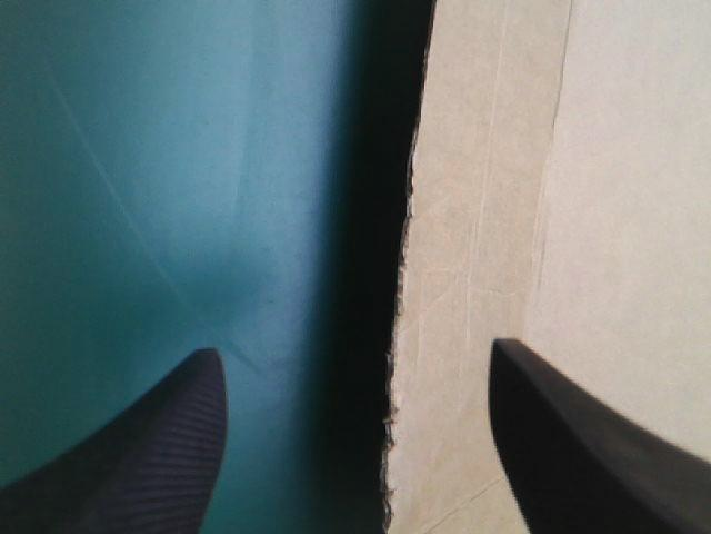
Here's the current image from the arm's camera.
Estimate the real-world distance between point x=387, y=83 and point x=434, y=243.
In the real scene, point x=387, y=83 and point x=434, y=243 are separated by 7.0cm, point to point.

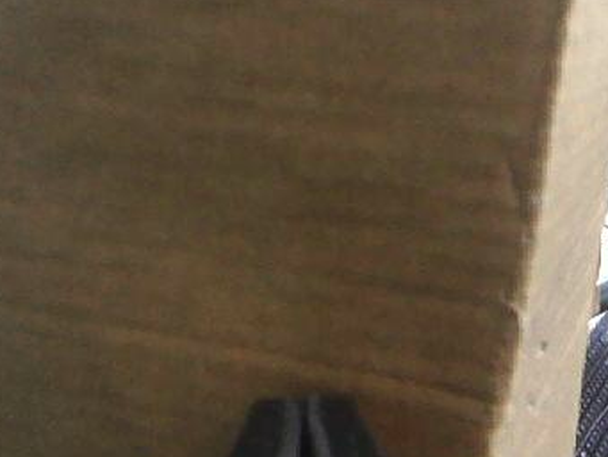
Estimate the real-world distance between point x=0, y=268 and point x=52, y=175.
In the real scene, point x=0, y=268 and point x=52, y=175 are separated by 1.8cm, point to point.

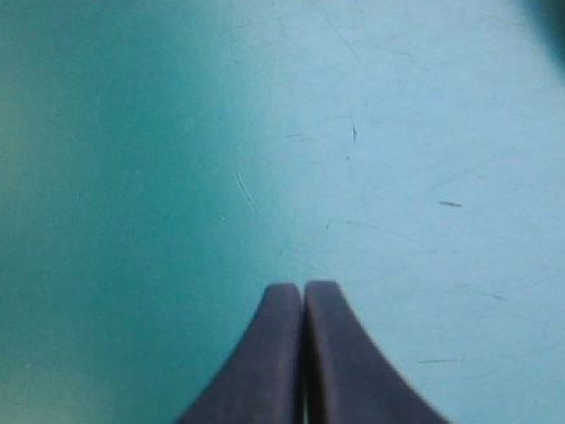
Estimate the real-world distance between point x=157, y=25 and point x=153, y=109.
In the real scene, point x=157, y=25 and point x=153, y=109 are separated by 4.4cm, point to point.

